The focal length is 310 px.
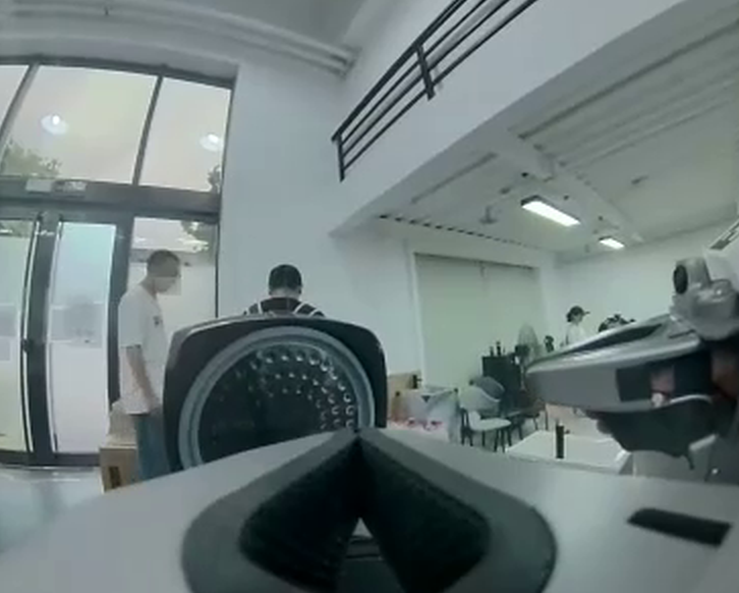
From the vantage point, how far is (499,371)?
4.010 m

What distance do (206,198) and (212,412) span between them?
3.272 m

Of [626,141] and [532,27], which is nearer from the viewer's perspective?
[532,27]

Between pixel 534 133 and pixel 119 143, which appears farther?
pixel 119 143

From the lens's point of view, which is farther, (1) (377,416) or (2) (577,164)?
(2) (577,164)

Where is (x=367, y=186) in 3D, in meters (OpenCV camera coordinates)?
(-0.013, -1.039, 2.793)

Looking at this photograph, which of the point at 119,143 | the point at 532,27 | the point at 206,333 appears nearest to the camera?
the point at 206,333

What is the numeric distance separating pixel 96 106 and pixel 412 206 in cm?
383.7

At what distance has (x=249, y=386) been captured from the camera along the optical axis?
1.028ft

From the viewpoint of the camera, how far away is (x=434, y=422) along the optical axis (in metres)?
2.884

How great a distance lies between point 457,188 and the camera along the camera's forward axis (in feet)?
9.828

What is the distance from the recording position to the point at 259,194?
9.975 feet

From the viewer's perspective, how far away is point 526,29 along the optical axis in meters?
1.329

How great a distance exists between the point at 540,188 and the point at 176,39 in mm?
4485

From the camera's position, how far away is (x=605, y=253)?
465.5 centimetres

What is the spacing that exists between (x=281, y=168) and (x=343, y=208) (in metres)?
0.861

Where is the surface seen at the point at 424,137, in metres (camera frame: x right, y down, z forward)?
(0.425, -1.191, 2.130)

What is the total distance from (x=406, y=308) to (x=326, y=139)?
2.332m

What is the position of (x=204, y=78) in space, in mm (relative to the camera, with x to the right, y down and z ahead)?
(-2041, -2705, 2992)

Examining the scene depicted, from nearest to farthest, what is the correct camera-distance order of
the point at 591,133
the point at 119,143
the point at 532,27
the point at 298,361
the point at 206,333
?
the point at 206,333
the point at 298,361
the point at 532,27
the point at 591,133
the point at 119,143

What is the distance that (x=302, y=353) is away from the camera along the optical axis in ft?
1.145

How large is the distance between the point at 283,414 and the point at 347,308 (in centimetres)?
305.8

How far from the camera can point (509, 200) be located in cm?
328.6
